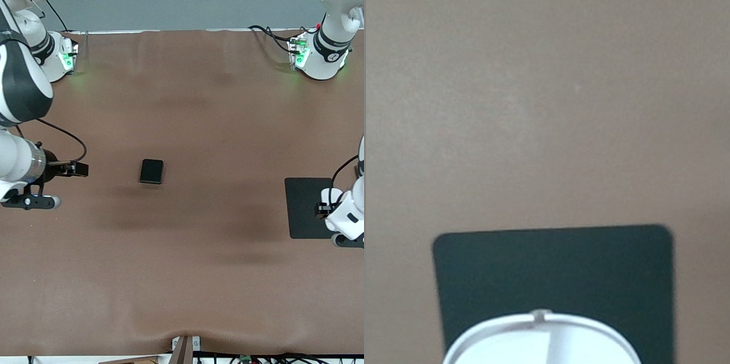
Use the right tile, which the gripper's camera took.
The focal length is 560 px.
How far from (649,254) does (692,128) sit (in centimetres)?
8.6

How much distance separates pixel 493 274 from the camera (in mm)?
379

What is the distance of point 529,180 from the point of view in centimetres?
36.9

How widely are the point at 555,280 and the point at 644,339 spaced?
2.92 inches

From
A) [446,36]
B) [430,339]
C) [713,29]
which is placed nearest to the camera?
[713,29]

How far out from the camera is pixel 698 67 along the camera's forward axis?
1.138 feet

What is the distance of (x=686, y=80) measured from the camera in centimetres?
34.9

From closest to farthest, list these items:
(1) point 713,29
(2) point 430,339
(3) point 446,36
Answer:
(1) point 713,29
(3) point 446,36
(2) point 430,339

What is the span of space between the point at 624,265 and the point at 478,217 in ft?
0.342

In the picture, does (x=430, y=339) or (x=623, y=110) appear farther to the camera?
(x=430, y=339)

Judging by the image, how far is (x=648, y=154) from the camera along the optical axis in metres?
0.357

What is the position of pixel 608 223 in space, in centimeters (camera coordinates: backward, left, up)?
(-36.5, -4.0, -2.8)

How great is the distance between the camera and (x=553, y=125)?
14.30 inches

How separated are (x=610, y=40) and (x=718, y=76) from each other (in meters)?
0.070

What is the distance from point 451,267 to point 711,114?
0.200 metres

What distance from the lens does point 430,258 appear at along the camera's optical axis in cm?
38.6

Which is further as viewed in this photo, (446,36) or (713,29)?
(446,36)

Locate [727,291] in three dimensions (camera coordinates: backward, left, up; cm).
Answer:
(-35.9, -12.1, -7.4)

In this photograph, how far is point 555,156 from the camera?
0.365 meters

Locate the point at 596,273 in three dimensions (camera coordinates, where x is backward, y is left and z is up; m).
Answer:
(-0.369, -0.033, -0.062)

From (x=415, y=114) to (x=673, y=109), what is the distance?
16.7 centimetres

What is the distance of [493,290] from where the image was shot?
0.380 meters
